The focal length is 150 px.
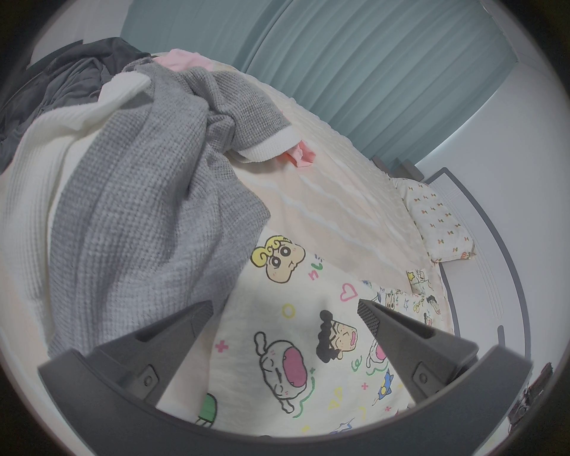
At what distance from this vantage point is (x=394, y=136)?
106.7cm

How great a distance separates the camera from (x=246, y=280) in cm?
10.8

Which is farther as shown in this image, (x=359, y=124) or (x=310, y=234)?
(x=359, y=124)

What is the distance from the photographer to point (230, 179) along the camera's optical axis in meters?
0.135

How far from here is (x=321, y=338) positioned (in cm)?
10.8

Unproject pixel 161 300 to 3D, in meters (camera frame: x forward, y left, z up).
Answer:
(0.061, 0.062, -0.037)

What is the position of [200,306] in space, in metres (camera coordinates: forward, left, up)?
(0.075, 0.047, -0.044)

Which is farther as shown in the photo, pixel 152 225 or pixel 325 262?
pixel 325 262

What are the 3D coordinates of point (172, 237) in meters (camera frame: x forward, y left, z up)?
(0.074, 0.063, -0.006)

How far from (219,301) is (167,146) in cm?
10.2

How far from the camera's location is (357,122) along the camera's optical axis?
1.020 meters

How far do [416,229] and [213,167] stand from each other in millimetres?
929

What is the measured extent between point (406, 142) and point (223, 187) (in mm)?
1708

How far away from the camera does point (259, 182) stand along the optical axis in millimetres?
187

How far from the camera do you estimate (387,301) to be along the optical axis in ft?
0.642

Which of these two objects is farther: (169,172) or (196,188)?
(196,188)

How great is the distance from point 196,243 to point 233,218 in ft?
0.133

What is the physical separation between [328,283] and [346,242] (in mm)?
96

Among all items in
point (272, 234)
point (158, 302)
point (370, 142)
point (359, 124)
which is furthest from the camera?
point (370, 142)

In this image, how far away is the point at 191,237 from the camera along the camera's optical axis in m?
0.081

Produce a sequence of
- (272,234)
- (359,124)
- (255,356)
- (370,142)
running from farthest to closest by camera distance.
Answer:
1. (370,142)
2. (359,124)
3. (272,234)
4. (255,356)

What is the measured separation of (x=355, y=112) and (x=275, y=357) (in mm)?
1439

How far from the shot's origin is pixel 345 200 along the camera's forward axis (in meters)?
0.298
